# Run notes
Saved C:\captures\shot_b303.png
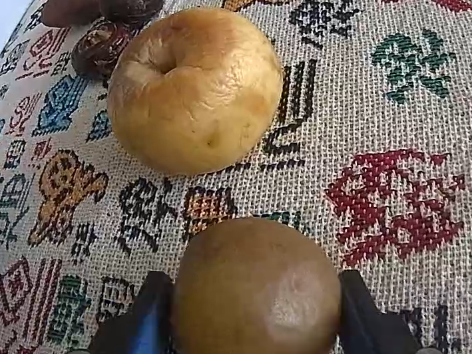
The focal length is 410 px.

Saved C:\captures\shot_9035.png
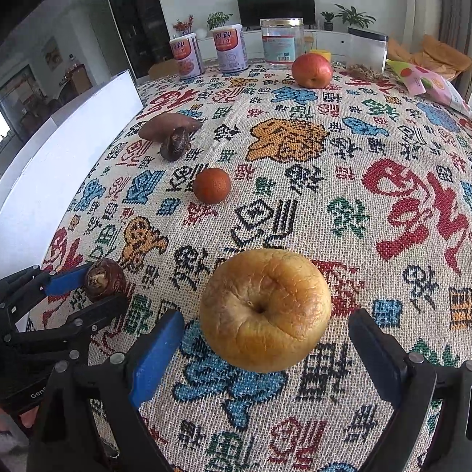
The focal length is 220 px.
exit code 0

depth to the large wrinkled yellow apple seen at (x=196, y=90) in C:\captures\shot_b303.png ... 12.9 cm
